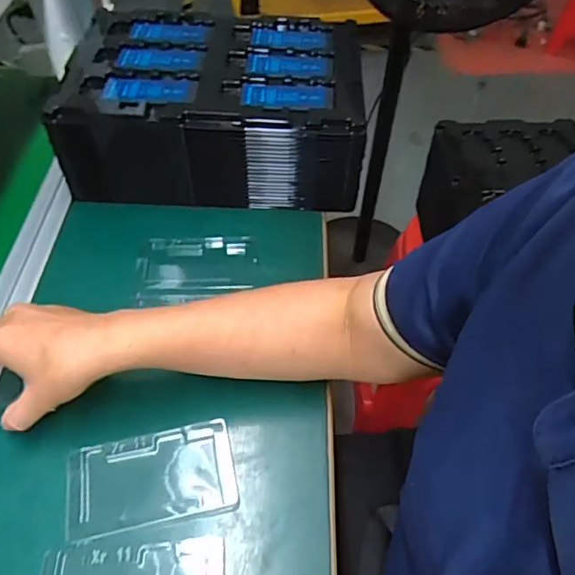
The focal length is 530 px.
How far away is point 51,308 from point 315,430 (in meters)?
0.24

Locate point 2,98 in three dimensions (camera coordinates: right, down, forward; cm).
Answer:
(-44.5, -29.6, 83.2)

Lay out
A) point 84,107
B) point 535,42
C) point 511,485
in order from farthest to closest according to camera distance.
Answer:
1. point 535,42
2. point 84,107
3. point 511,485

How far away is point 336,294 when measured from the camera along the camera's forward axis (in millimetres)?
442

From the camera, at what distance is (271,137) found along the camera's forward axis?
21.79 inches

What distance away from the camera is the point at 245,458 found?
0.44m

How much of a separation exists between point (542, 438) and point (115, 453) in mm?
342

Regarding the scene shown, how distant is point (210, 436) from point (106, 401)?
92 millimetres

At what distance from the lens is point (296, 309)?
0.44m

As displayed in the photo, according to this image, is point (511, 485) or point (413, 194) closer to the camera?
point (511, 485)

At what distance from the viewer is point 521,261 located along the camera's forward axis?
264 mm

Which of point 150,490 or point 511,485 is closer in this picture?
point 511,485

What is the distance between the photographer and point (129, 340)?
0.41 m

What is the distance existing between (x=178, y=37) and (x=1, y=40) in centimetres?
29.5

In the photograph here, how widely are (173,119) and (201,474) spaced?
34.6 centimetres

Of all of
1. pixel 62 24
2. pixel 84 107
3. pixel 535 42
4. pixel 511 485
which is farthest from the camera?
pixel 535 42

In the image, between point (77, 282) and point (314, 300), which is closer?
point (314, 300)

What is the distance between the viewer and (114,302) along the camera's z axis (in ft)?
1.96

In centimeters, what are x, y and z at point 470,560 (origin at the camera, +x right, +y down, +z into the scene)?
(9.2, 13.7, 26.5)

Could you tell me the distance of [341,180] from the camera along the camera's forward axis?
1.937ft

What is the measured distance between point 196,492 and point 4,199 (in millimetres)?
798

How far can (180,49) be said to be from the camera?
24.52 inches

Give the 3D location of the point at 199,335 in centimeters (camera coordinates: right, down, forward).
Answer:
(-7.0, 3.8, 42.1)
